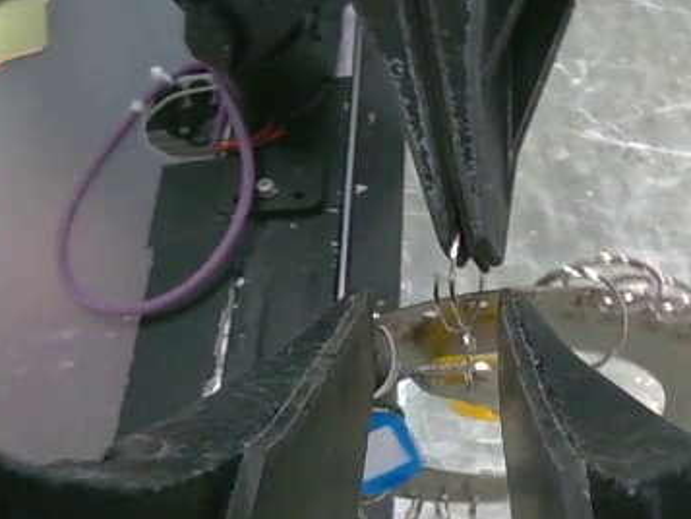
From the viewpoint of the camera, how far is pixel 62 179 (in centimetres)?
55.8

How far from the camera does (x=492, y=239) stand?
0.511 ft

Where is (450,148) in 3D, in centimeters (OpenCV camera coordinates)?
(2.1, -2.2, 15.2)

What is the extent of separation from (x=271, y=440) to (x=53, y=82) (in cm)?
59.3

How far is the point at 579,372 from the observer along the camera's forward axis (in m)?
0.10

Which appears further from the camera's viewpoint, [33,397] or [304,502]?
[33,397]

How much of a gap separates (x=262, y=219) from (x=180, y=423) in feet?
1.36

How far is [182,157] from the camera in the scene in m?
0.54

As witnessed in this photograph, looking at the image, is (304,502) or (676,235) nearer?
(304,502)

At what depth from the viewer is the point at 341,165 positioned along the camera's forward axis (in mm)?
510

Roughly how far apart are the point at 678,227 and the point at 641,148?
0.206 ft

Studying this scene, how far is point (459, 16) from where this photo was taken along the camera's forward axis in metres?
0.14

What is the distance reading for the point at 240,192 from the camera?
0.51 m

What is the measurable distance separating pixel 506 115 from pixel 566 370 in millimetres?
84

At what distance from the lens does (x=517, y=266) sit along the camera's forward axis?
1.458ft

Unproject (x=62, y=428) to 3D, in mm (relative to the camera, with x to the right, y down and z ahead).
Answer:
(-156, 94, 460)

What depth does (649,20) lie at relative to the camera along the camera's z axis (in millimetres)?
515

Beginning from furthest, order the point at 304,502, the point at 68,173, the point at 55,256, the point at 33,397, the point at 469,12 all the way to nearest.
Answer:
the point at 68,173 → the point at 55,256 → the point at 33,397 → the point at 469,12 → the point at 304,502

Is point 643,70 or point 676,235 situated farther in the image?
point 643,70

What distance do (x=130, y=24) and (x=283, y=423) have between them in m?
0.60

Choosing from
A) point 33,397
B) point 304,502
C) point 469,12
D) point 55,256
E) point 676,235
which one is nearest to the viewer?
point 304,502

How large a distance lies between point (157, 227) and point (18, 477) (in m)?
0.48

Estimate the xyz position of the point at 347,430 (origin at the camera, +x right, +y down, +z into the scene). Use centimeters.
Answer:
(0.1, 2.7, 12.4)
